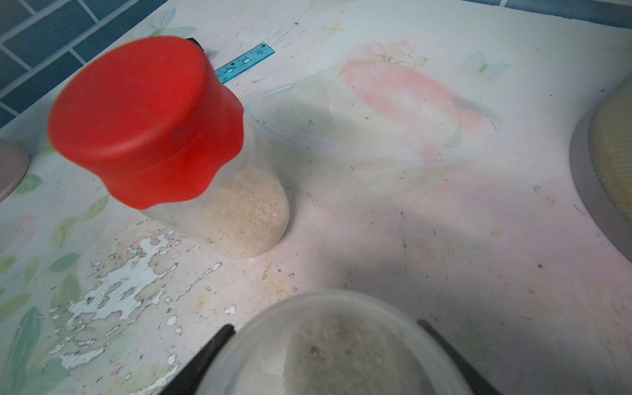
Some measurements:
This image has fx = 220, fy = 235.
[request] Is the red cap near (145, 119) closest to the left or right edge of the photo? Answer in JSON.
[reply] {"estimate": "left"}
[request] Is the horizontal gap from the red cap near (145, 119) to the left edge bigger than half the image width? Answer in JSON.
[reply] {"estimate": "no"}
